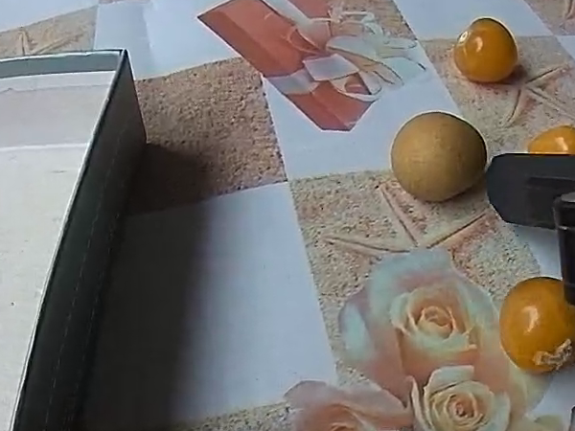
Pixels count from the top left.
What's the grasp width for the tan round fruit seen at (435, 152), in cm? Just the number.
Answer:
2.6
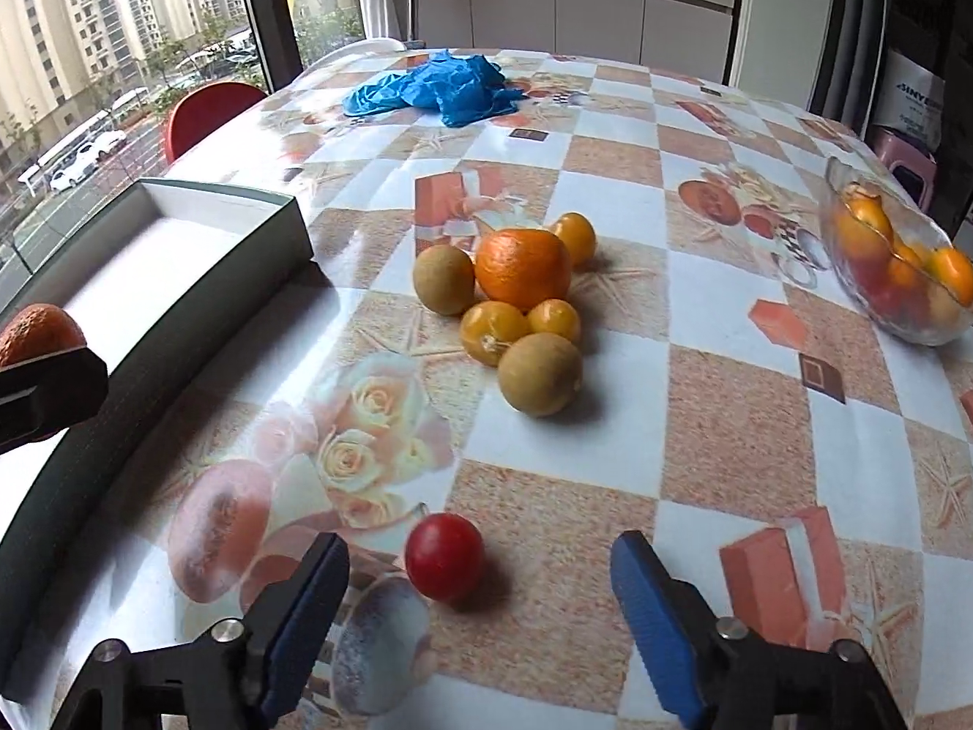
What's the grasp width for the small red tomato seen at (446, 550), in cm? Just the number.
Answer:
2.0
